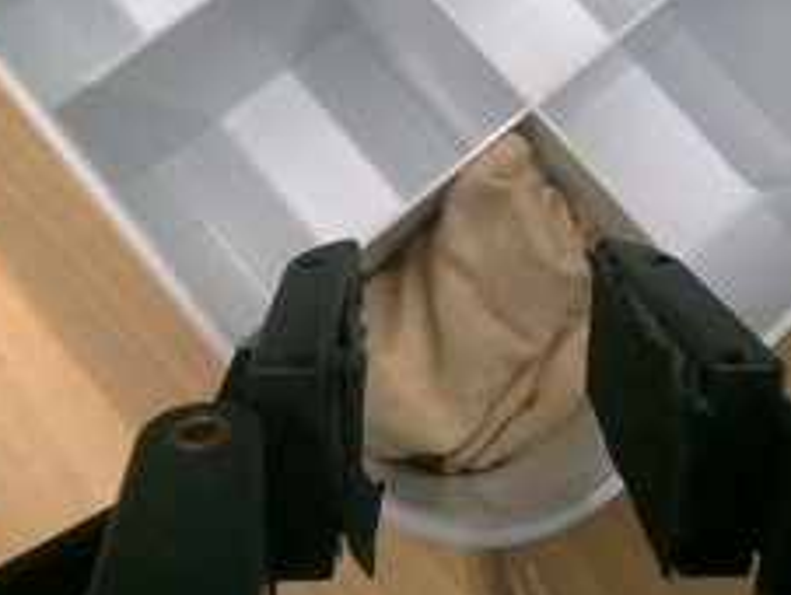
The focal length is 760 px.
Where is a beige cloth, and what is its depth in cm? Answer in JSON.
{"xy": [477, 302], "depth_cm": 17.1}
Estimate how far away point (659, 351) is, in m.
0.076
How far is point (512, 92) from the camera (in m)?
0.163
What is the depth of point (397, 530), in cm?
19.8
